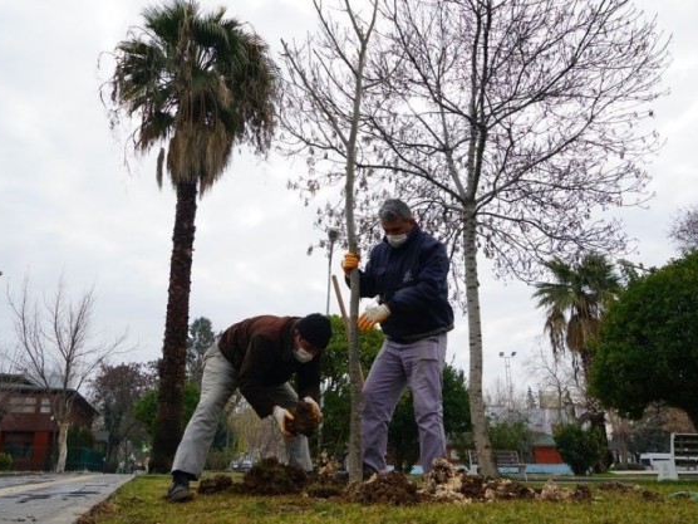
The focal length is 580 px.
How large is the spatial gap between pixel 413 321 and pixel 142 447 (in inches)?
2564

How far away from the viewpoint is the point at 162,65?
44.3ft

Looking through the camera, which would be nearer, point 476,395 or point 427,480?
point 427,480

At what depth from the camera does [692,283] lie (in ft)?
31.5

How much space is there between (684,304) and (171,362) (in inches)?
385

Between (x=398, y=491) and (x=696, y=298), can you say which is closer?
(x=398, y=491)

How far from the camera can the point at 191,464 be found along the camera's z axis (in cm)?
381

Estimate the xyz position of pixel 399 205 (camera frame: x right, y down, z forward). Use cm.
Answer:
(38, -43, 441)

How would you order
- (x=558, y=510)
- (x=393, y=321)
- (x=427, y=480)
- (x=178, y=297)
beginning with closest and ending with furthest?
1. (x=558, y=510)
2. (x=427, y=480)
3. (x=393, y=321)
4. (x=178, y=297)

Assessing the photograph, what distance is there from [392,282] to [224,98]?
10334 mm

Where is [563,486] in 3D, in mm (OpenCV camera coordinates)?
(1310, 1376, 3565)

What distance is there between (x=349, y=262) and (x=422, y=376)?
95 cm

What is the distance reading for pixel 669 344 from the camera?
30.3ft

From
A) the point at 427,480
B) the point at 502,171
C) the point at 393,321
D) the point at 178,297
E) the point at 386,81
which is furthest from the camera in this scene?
the point at 178,297

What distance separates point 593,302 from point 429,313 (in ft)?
70.2

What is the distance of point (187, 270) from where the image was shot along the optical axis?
507 inches

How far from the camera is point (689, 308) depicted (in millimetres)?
9415

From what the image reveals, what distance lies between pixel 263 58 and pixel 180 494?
467 inches

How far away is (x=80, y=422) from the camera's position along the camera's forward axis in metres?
45.9

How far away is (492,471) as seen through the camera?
25.0 feet

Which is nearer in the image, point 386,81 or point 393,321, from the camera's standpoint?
point 393,321

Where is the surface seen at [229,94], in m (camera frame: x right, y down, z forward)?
(-2.79, -3.88, 13.54)

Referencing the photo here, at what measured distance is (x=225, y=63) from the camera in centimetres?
1401
